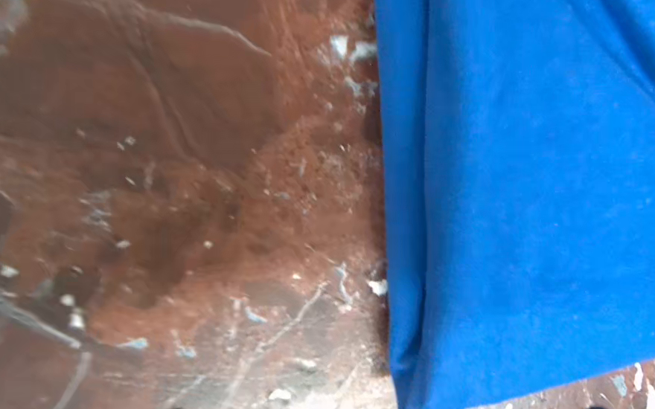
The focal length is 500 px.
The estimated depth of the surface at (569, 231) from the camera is 0.145m.
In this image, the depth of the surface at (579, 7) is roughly 0.143m.
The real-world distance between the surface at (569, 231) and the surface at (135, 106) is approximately 0.130m.
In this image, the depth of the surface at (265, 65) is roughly 0.150m.
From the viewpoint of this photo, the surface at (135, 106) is 0.144m away.
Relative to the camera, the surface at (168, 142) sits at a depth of 0.147m.
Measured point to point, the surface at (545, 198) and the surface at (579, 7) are 0.057m apart.
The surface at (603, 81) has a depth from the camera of 0.143m.
